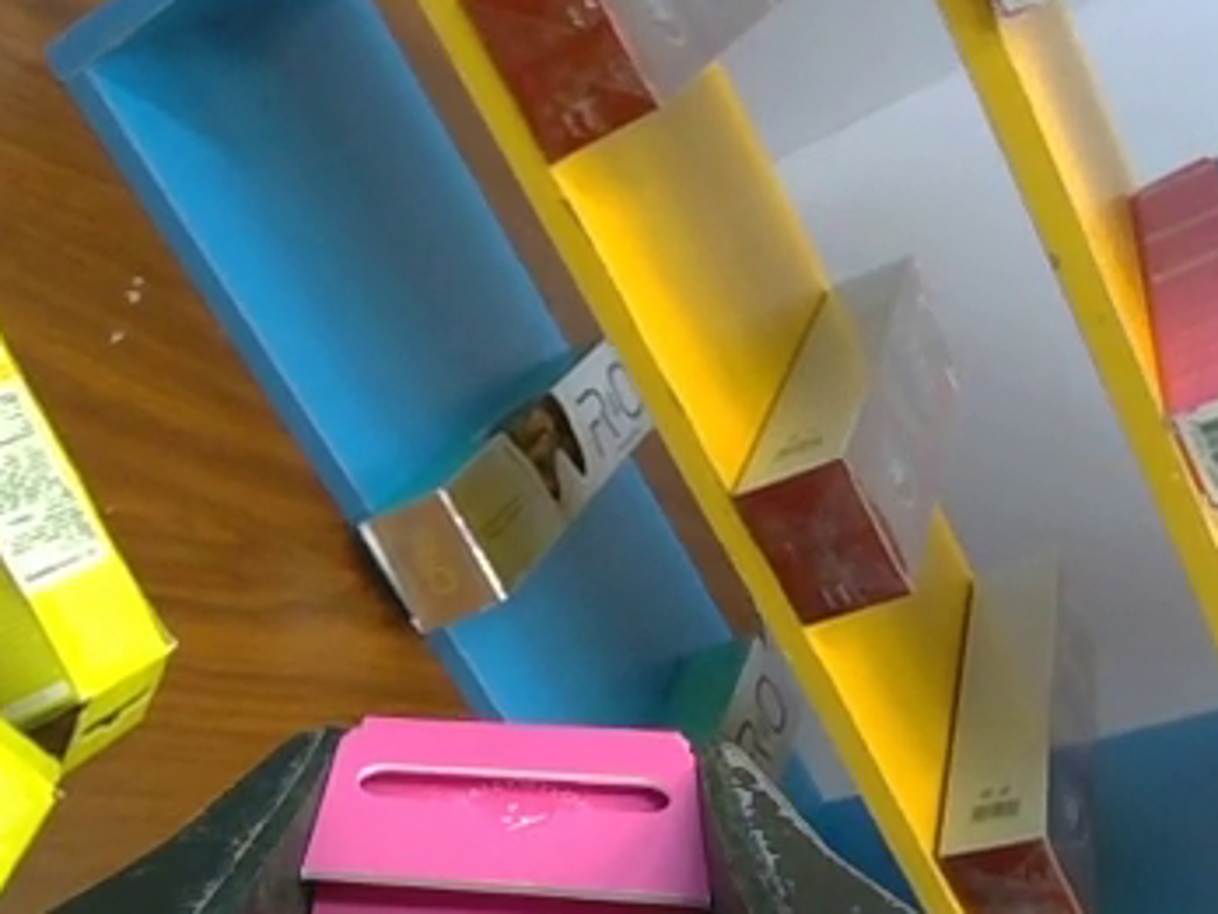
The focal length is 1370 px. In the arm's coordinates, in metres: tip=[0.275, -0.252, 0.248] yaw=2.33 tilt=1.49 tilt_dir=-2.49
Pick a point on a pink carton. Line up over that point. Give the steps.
Pink carton: at (512, 884)
Spot straight below the gripper: (517, 779)
Offset right in the image ≈ -0.012 m
Offset up in the image ≈ -0.018 m
Image right, in the arm's axes = (cos(yaw), sin(yaw)) = (cos(2.33), sin(2.33)) = (-0.688, 0.725)
Image up, in the arm's axes = (-sin(yaw), cos(yaw)) = (-0.725, -0.688)
Move = offset right * image right + offset up * image up = -0.012 * (-0.688, 0.725) + (-0.018) * (-0.725, -0.688) = (0.021, 0.004) m
Goal = tip + move = (0.275, -0.252) + (0.021, 0.004) = (0.296, -0.248) m
Distance to move = sqrt(0.021^2 + 0.004^2) = 0.021 m
Already lined up (within 0.02 m)? 0.021 >= 0.02, so no
